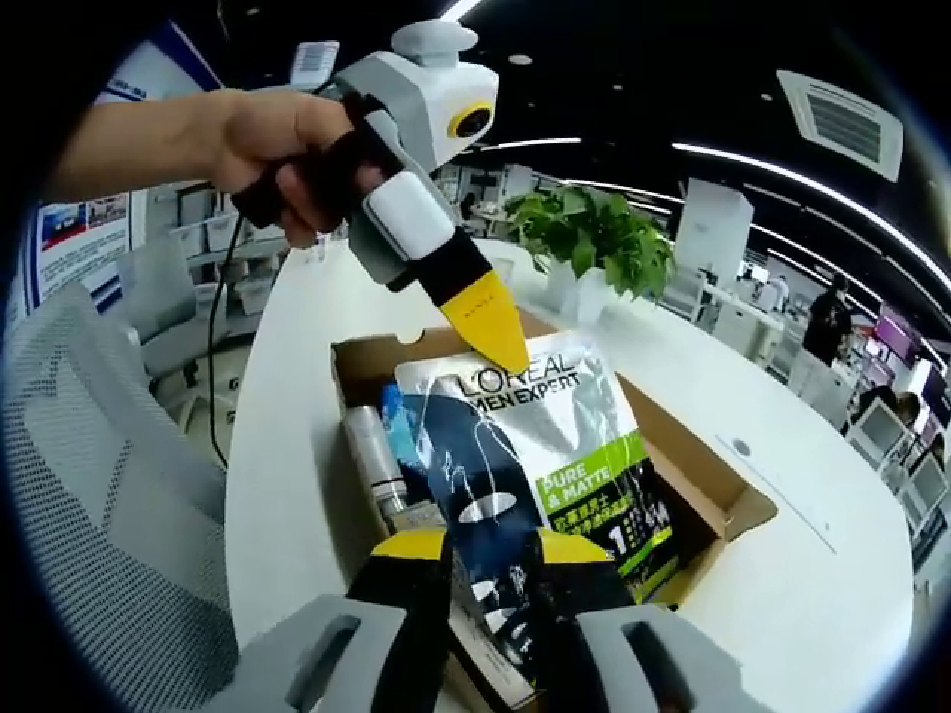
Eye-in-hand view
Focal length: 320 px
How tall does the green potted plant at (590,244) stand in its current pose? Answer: 0.260 m
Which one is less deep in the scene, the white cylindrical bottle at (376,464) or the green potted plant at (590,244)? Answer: the white cylindrical bottle
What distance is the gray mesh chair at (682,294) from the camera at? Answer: 2.716 m
